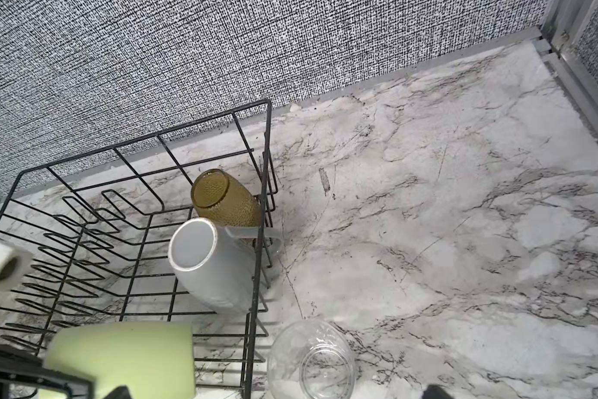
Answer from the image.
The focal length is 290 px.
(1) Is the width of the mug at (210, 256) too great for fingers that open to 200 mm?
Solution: No
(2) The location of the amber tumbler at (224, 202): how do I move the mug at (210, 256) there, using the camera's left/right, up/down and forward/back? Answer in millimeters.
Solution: right 2, then up 52, then forward 64
